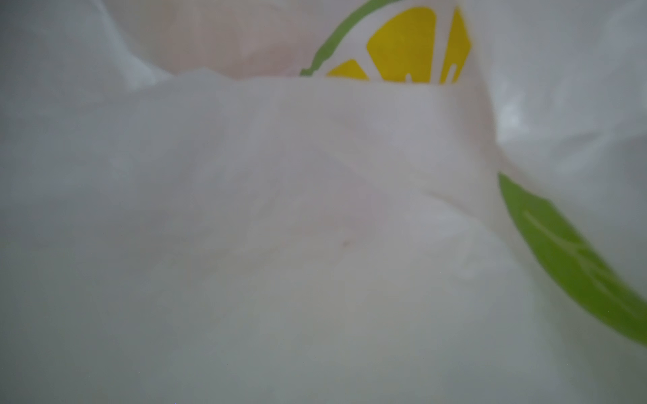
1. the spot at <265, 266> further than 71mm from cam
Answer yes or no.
yes
